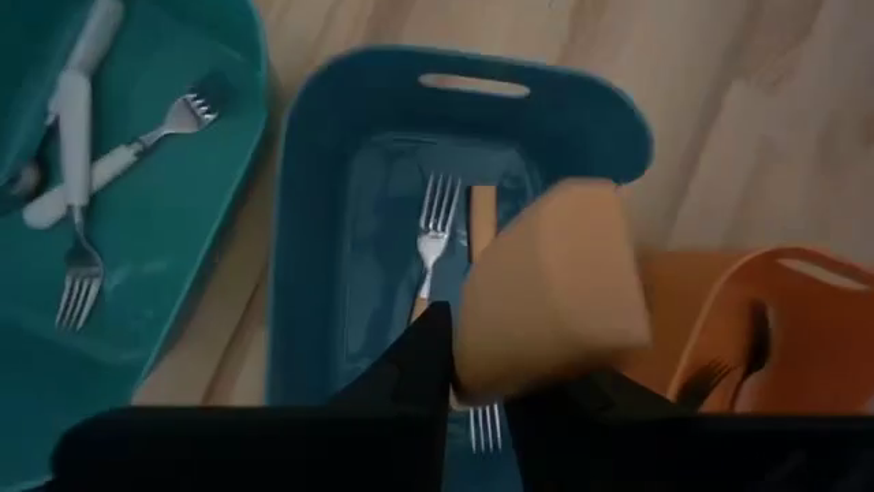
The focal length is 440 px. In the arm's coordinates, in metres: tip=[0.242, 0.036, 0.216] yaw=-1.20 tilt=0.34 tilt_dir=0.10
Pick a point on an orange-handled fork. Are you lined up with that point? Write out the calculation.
Orange-handled fork: at (548, 295)
Where the gripper would land: (427, 268)
Offset right in the picture ≈ 0.000 m
Offset up in the picture ≈ 0.014 m (as if seen from straight overhead; perspective puts the point's pixel below the landing spot)
Picture right, in the arm's axes = (cos(yaw), sin(yaw)) = (cos(-1.20), sin(-1.20)) = (0.362, -0.932)
Picture up, in the arm's axes = (-sin(yaw), cos(yaw)) = (0.932, 0.362)
Move = offset right × picture right + offset up × picture up = 0.000 × (0.362, -0.932) + 0.014 × (0.932, 0.362) = (0.013, 0.005) m
Target = tip + move = (0.242, 0.036) + (0.013, 0.005) = (0.255, 0.041) m
Distance to move = √(0.013² + 0.005²) = 0.014 m
Lined up (within 0.02 m)? 0.014 < 0.02, so yes
